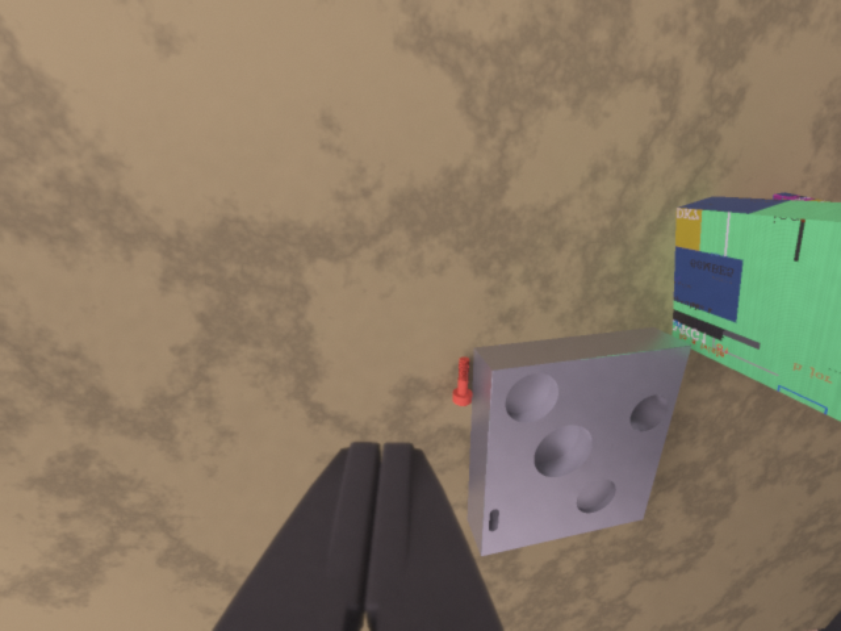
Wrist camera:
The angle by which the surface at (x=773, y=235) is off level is 90°.
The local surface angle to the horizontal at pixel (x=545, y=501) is 0°.
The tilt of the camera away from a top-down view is 24°.
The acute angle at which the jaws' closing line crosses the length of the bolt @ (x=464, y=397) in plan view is 89°.
